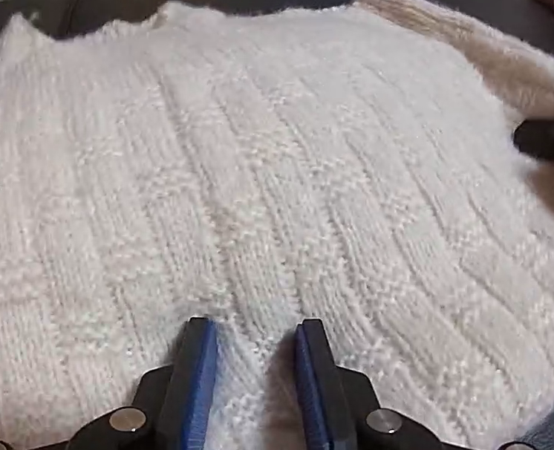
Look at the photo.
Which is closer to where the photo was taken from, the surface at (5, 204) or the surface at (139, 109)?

The surface at (5, 204).

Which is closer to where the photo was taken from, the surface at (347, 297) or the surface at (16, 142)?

The surface at (347, 297).

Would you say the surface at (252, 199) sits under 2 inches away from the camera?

No.

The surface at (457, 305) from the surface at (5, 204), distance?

5.2 inches.

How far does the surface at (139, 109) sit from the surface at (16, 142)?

1.8 inches.

